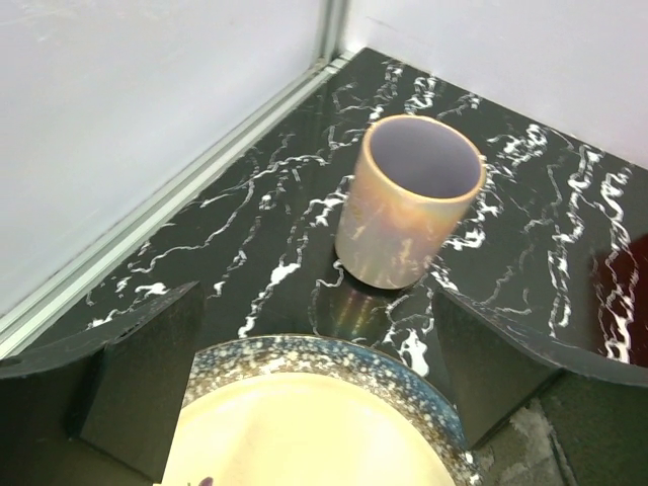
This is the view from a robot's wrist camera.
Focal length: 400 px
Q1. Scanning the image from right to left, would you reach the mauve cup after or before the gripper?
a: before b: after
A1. a

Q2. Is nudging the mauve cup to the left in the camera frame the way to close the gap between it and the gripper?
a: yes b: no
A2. a

